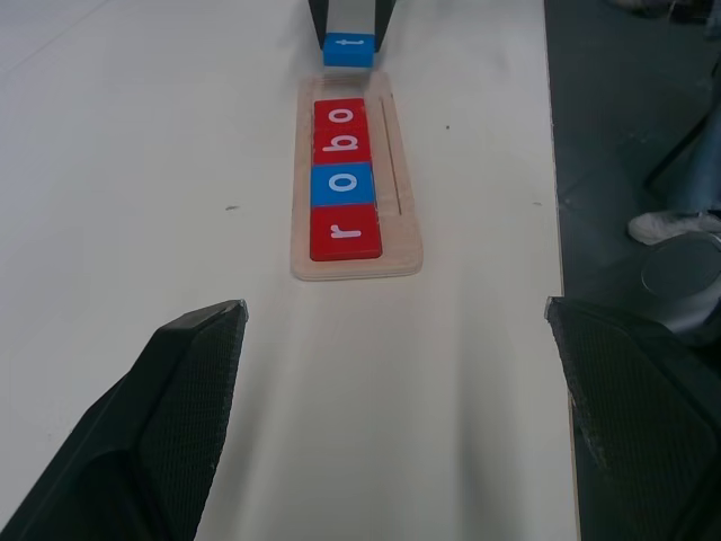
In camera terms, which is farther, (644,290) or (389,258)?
(644,290)

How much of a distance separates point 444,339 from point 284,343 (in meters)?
0.06

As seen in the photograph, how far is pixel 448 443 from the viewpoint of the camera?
156 millimetres

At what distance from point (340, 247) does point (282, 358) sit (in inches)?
2.22

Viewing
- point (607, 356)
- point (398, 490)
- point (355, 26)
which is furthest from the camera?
point (355, 26)

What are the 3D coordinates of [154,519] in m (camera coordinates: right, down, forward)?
(-0.030, 0.035, 0.064)

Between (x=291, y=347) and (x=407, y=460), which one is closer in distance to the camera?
(x=407, y=460)

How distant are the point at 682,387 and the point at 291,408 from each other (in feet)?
0.42

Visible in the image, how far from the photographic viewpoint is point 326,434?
0.520 ft

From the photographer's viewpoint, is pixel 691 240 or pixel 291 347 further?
pixel 691 240

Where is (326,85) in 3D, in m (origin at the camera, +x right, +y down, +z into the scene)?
(-0.023, -0.125, 0.295)

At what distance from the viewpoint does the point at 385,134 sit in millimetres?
261

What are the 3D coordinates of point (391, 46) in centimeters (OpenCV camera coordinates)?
(2.3, -16.6, 32.5)

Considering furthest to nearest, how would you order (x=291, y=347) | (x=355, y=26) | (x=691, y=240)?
(x=691, y=240), (x=355, y=26), (x=291, y=347)

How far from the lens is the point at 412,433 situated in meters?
0.16

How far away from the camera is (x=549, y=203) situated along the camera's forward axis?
0.22 metres

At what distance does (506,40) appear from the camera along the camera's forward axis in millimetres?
326

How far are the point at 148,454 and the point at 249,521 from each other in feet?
0.32

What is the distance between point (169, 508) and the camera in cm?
6.6

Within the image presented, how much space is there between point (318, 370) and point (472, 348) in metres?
0.06

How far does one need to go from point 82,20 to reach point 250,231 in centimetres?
29.9

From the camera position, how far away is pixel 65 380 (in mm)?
171

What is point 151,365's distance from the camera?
0.07 meters
